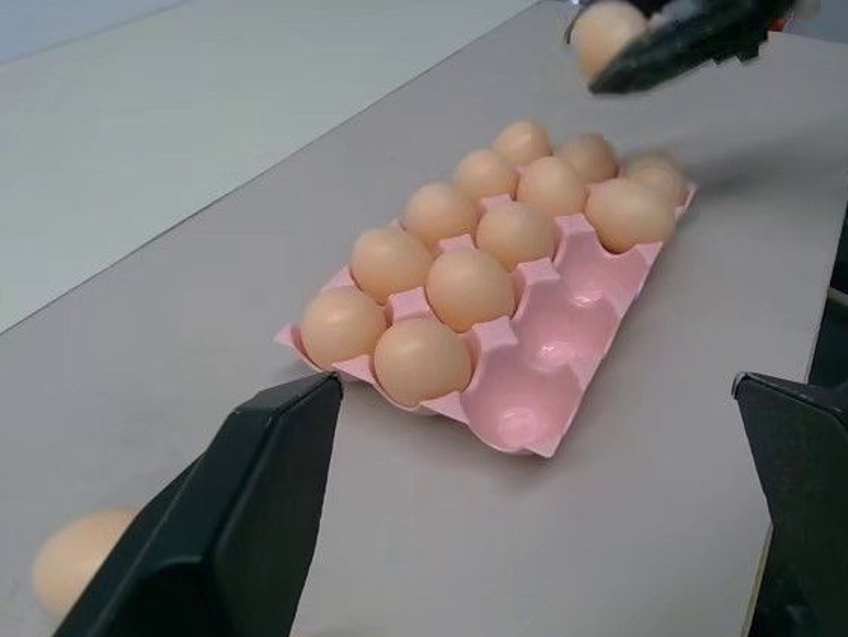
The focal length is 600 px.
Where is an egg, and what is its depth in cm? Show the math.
Location: (424, 364)
Endpoints: (375, 375), (464, 344)
Span in pixels = sqrt((464 - 375)**2 + (375 - 344)**2) = 94 px
Real span ~ 3.9 cm
Depth = focal length * real span / span in pixels = 600 * 3.9 / 94 = 24.9 cm
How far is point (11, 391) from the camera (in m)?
0.276
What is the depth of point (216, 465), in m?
0.068
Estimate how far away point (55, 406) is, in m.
0.270
